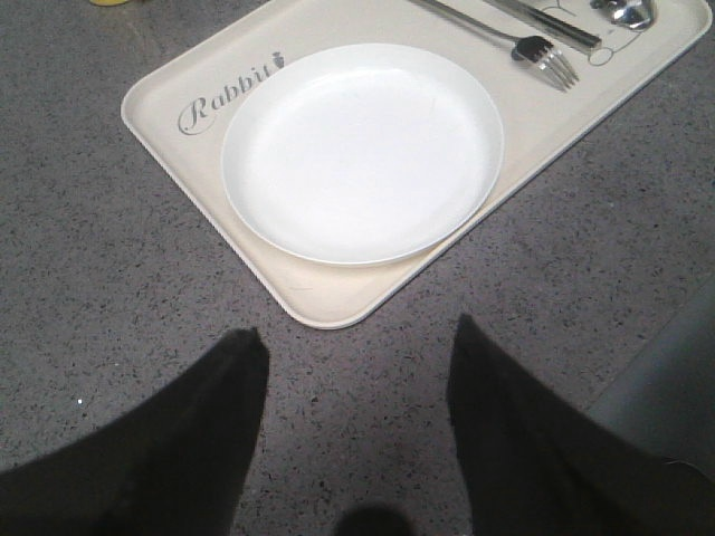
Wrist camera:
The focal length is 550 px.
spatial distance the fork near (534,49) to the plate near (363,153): 14.9 cm
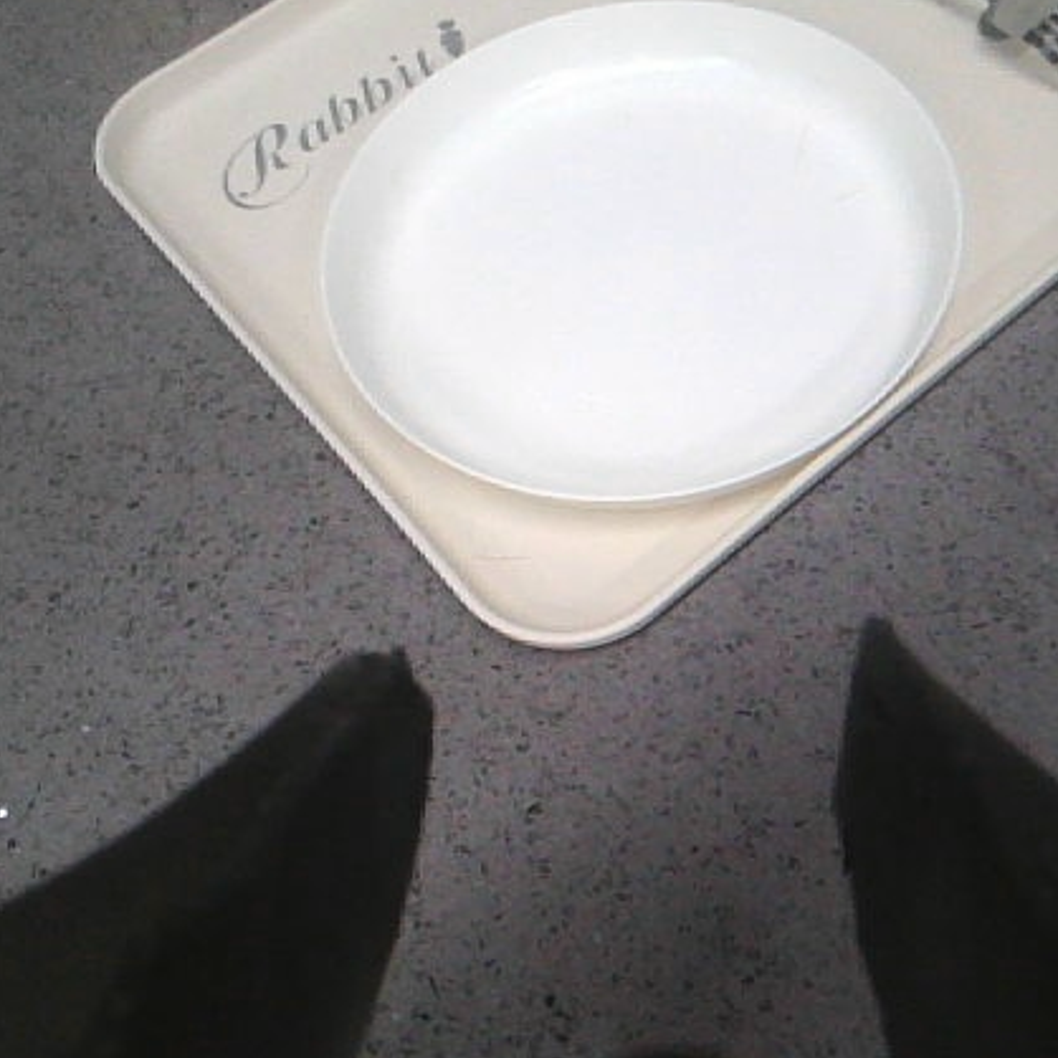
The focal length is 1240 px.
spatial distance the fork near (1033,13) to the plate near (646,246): 15.2 cm
